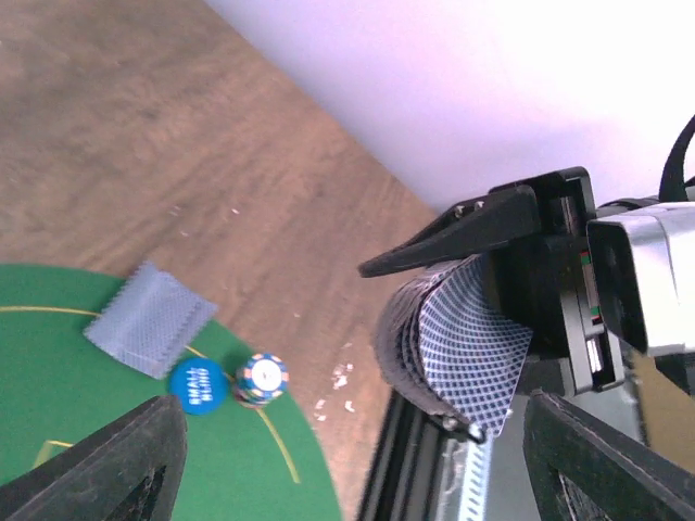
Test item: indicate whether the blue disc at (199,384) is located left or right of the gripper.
left
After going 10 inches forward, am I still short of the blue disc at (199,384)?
no
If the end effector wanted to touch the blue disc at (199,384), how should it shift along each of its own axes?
5.2 inches to the left, 6.9 inches down, 8.5 inches forward
